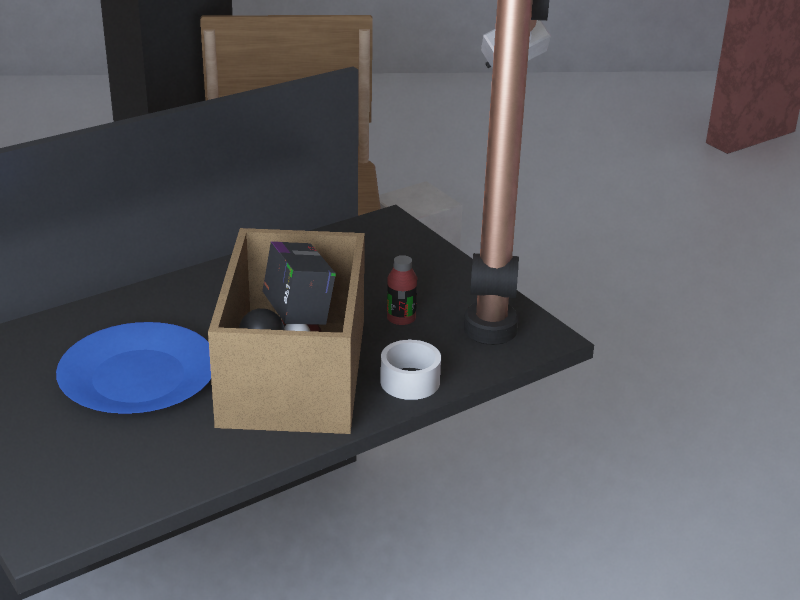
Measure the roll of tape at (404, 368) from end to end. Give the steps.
Actual span ≈ 8.8 cm
Endpoints: (381, 368), (439, 370)
Span in the image = sqrt((439 - 381)^2 + (370 - 368)^2) = 58 px
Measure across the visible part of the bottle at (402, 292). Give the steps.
Actual span ≈ 11.9 cm
Endpoints: (402, 255), (402, 324)
Span in the image = 324 - 255 = 69 px
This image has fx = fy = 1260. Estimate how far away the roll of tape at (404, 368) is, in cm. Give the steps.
Distance from the camera = focal length * actual span / span in the image = 1260 * 8.8 / 58 = 191.2 cm
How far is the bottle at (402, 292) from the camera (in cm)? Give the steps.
Distance from the camera = focal length * actual span / span in the image = 1260 * 11.9 / 69 = 217.3 cm
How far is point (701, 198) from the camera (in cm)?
415.5
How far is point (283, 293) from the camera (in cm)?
186.8
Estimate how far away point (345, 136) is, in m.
2.50
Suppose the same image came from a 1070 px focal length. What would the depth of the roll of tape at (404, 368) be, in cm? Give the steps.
Distance from the camera = focal length * actual span / span in the image = 1070 * 8.8 / 58 = 162.3 cm
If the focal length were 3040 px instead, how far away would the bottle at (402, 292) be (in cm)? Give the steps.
Distance from the camera = focal length * actual span / span in the image = 3040 * 11.9 / 69 = 524.3 cm
